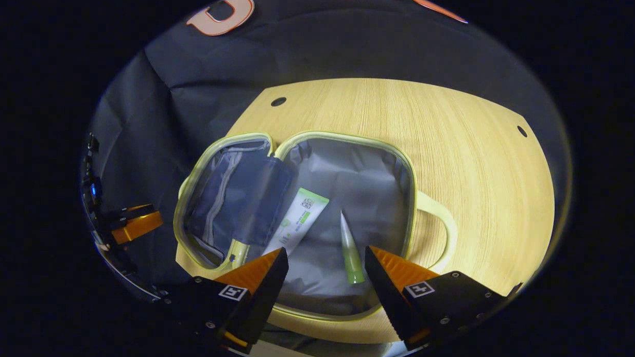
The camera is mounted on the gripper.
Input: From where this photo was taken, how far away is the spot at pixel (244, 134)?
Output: 13.1in.
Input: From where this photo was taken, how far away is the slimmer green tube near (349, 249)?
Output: 8.7in.
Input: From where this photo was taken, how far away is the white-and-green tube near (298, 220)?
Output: 10.4in.
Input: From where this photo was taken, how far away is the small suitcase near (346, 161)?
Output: 11.5in.
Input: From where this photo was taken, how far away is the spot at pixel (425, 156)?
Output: 10.7in.
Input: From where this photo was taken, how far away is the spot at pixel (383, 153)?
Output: 9.5in.
